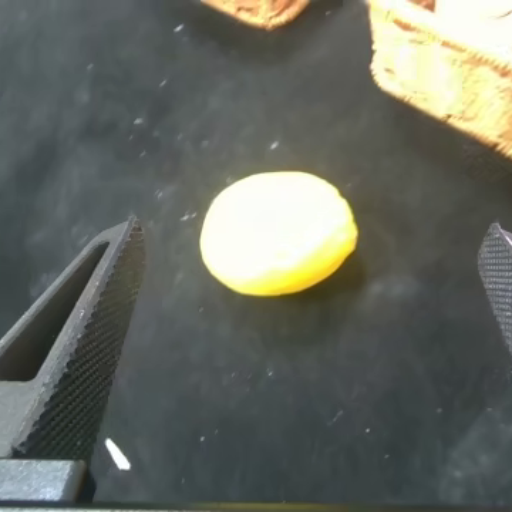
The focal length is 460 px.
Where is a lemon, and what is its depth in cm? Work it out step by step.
Pixel: (279, 232)
Edges: (199, 240), (358, 227)
Size in the image = √((358 - 199)² + (240 - 227)²) = 160 px
Physical size ≈ 8.5 cm
Distance from the camera = focal length · physical size / size in the image = 460 · 8.5 / 160 = 24.4 cm
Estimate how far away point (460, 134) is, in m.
0.271
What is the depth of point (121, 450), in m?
0.263
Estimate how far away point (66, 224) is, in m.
0.337
